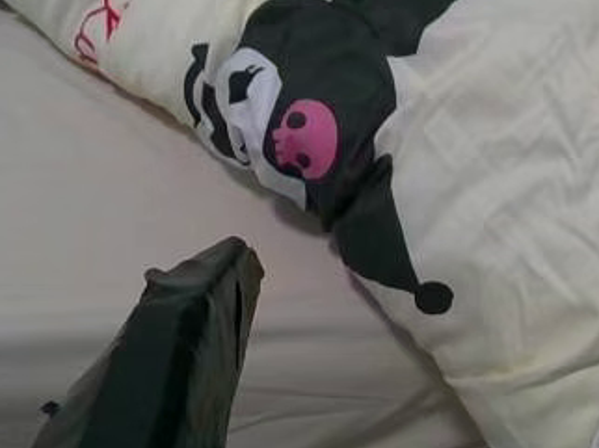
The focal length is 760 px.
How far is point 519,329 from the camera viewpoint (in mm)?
320

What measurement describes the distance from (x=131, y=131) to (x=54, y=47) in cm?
10.1

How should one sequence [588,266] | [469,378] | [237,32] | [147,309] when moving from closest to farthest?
[147,309] < [588,266] < [469,378] < [237,32]

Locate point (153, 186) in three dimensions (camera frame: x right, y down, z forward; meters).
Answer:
(-0.085, -0.022, 0.455)

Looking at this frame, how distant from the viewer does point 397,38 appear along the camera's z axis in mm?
353

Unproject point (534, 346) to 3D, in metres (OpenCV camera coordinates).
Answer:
(0.101, 0.053, 0.318)

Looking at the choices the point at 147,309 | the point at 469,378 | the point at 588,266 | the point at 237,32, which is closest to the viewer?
the point at 147,309

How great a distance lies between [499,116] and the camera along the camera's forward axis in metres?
0.321

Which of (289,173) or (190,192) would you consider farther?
(190,192)

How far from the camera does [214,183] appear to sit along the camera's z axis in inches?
17.82

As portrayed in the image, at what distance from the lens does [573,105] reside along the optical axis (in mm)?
313

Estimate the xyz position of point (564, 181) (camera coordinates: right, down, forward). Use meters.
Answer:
(0.113, -0.018, 0.310)

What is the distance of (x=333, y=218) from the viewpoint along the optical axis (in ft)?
1.243

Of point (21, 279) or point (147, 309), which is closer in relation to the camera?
point (147, 309)

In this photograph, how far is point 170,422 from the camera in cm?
7.1

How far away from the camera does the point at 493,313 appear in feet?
1.064

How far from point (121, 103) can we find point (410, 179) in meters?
0.231

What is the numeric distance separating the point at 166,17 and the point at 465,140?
0.668 feet

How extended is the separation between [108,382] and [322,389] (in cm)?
36.6

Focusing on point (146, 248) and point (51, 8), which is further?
point (51, 8)

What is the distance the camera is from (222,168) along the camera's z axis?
0.457 metres

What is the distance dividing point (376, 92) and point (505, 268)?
0.331 feet

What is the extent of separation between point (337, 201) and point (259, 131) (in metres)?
0.053
